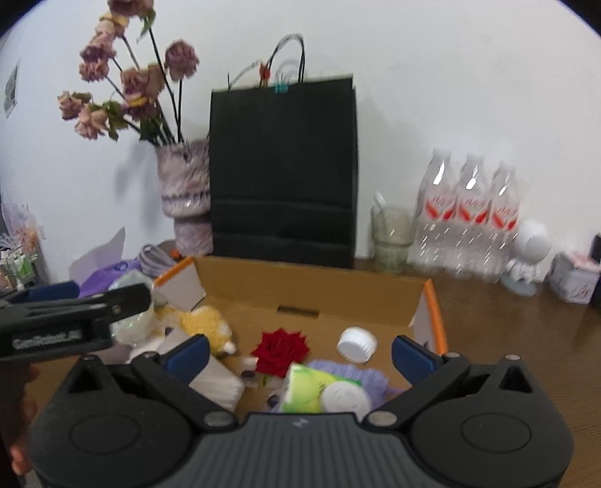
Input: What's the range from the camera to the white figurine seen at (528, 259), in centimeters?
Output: Roughly 39.0cm
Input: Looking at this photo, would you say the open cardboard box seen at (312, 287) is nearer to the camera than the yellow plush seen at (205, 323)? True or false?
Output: False
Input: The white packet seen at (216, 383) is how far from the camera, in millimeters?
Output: Roughly 216mm
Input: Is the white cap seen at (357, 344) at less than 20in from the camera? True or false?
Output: True
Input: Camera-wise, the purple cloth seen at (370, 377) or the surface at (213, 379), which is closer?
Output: The surface at (213, 379)
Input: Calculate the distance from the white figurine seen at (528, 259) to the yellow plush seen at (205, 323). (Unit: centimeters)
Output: Roughly 53.8cm
